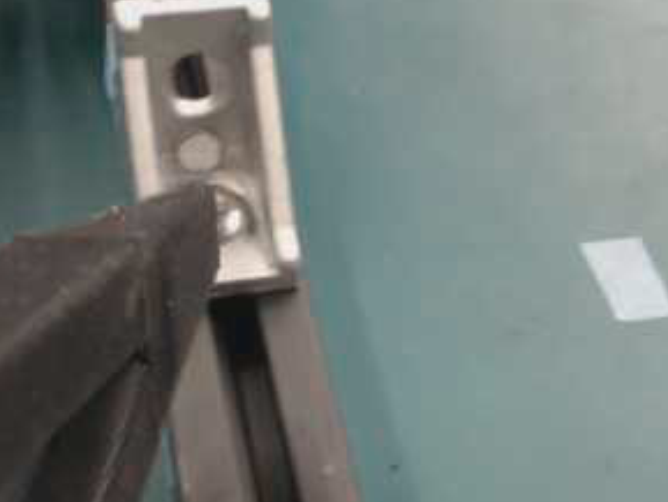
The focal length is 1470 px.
<question>Which one is more in the foreground, the spot at pixel (x=511, y=156) or the spot at pixel (x=181, y=24)?</question>
<answer>That's the spot at pixel (x=181, y=24).</answer>
<question>What depth does the camera see the spot at pixel (x=613, y=271) at?</question>
<answer>It's roughly 241 millimeters from the lens.</answer>
<question>I'm wondering how far the spot at pixel (x=613, y=271) is from the spot at pixel (x=511, y=156).</question>
<answer>Around 31 millimeters, point to point.</answer>
<question>Looking at this photo, what's the depth of the spot at pixel (x=264, y=91)?</question>
<answer>About 186 millimeters.</answer>
